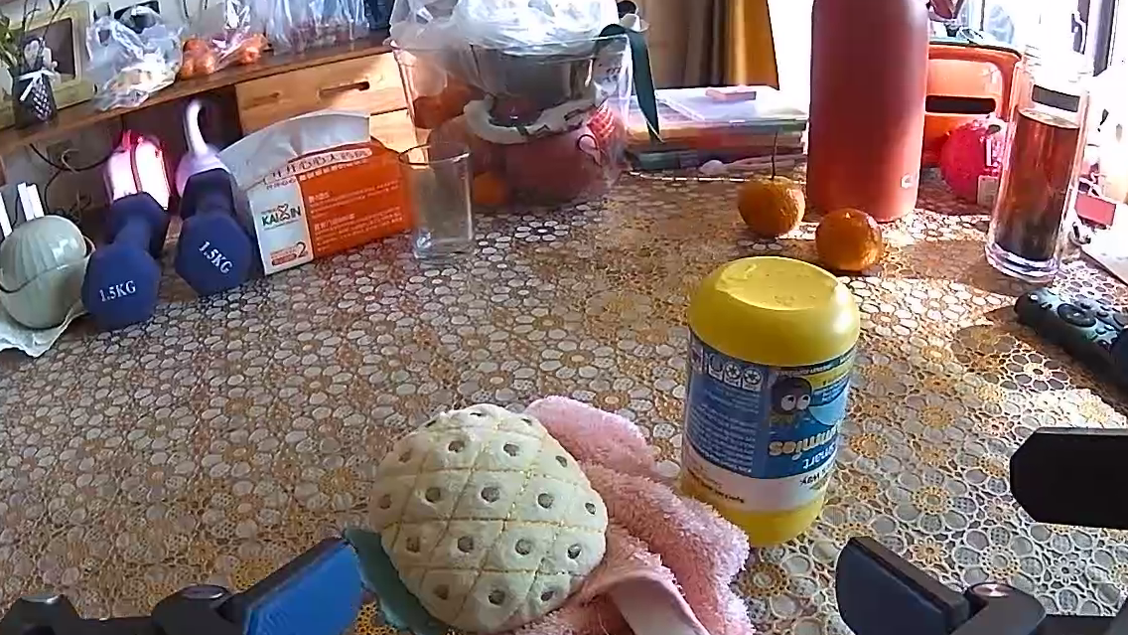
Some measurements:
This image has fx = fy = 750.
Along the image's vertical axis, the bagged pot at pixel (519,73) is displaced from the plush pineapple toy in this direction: up.
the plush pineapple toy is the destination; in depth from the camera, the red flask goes closer
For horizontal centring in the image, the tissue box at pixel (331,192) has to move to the right.
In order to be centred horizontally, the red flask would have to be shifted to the left.
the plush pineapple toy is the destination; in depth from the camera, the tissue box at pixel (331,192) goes closer
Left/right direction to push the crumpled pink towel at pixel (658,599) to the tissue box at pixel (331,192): left.
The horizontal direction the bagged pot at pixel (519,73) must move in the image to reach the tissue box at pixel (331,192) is left.
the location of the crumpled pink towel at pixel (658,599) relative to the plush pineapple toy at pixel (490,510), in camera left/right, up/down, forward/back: 5cm to the right, 3cm down and 0cm back
